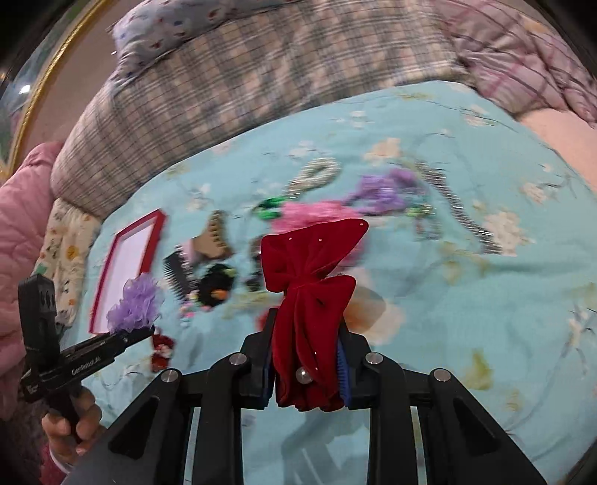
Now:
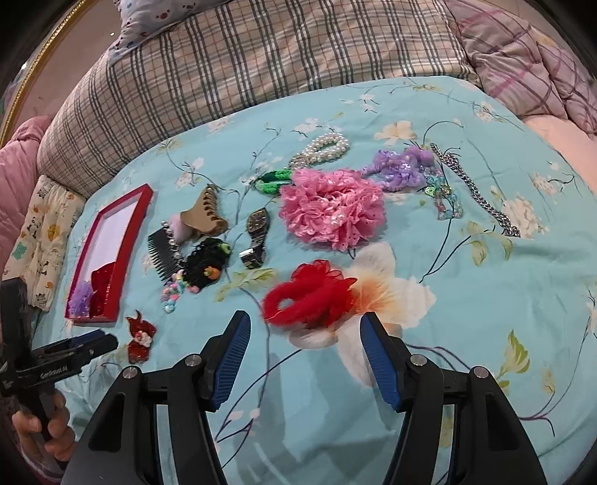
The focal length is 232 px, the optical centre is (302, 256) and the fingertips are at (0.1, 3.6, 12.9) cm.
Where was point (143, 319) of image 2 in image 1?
[162, 334]
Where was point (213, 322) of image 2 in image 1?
[224, 337]
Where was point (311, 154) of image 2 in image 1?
[303, 180]
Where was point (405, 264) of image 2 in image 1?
[381, 286]
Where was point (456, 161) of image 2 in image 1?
[441, 177]
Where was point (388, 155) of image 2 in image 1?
[370, 180]
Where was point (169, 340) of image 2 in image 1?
[186, 352]
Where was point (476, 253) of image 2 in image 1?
[450, 273]
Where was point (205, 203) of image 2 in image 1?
[212, 230]
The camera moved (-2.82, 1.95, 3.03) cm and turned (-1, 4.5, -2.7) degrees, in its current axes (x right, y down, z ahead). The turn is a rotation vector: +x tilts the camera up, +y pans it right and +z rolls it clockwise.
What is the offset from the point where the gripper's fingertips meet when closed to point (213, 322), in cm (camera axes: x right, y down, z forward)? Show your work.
Match in image 1: (224, 337)
Lens distortion: too large to triangulate
Depth ≈ 19.8 cm
Right of the camera ≈ -8.2 cm
Down from the camera ≈ 6.1 cm
Offset = (right, down, depth) − fingertips = (-8.2, 6.1, 19.8) − (0.1, 3.6, 12.9) = (-8.3, 2.5, 6.9) cm
Between the fingers? no
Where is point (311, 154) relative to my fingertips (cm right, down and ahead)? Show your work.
Match in image 1: (303, 180)
Lens distortion: small
Corrected for the turn = (303, 180) rotated by (1, -4.5, 2.7) degrees = (288, 175)
Disparity in x = 288 − 311 = -23 px
Pixels from centre = 288 − 302 = -14 px
Depth = (focal length × move right − pixels from centre × move ahead) / disparity = (232 × (-2.82) − (-14) × 3.03) / (-23) = (-654.24 − (-42.42)) / (-23) = -611.82 / (-23) = 26.6 cm
Right of the camera ≈ 1.1 cm
Down from the camera ≈ -12.6 cm
Offset = (right, down, depth) − fingertips = (1.1, -12.6, 26.6) − (0.1, 3.6, 12.9) = (1.0, -16.2, 13.7) cm
Between the fingers? no
